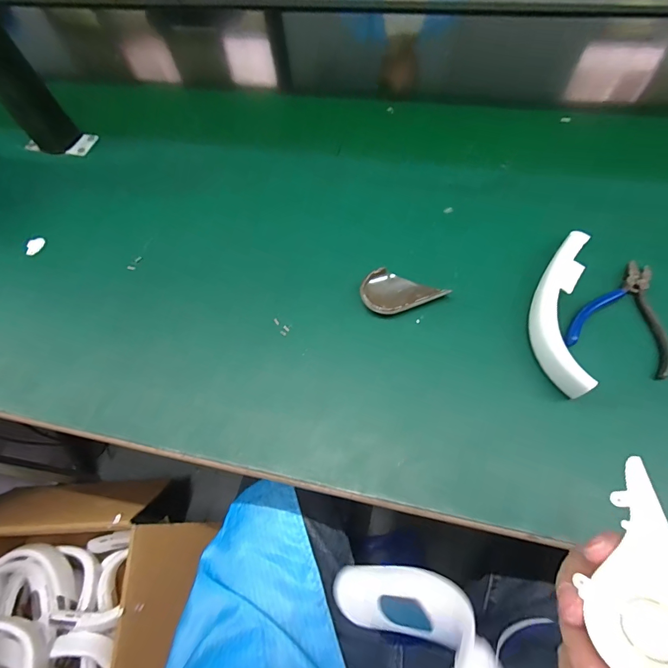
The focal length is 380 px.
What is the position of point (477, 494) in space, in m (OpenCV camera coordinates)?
(0.114, 0.127, 0.299)

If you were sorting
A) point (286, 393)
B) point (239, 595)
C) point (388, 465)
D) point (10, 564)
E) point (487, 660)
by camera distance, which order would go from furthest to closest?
point (10, 564), point (239, 595), point (286, 393), point (388, 465), point (487, 660)

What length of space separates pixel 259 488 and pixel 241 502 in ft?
0.103

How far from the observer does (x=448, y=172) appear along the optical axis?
0.464 m

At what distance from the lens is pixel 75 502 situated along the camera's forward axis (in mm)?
913

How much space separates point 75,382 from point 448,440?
34.8 centimetres

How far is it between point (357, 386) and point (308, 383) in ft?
0.149

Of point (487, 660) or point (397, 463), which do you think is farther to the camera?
point (397, 463)

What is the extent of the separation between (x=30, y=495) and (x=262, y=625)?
890 millimetres

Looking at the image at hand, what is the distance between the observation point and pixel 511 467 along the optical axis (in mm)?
309

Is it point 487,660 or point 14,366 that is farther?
point 14,366

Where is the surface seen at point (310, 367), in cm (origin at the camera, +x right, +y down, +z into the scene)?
(-2.2, 3.2, 35.6)

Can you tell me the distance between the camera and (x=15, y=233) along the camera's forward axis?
0.453 metres

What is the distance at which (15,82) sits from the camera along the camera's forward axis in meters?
0.471

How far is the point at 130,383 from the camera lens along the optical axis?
0.356 m

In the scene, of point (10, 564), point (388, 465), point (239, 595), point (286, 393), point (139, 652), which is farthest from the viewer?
point (10, 564)

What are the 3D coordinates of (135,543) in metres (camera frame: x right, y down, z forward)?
(-0.375, 0.394, 0.710)

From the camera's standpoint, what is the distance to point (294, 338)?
370 millimetres

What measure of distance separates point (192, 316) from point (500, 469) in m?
0.321

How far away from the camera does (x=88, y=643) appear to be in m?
0.803

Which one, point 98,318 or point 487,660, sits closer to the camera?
point 487,660

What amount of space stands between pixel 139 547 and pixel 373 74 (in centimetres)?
221.7

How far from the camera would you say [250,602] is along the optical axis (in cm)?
37.9
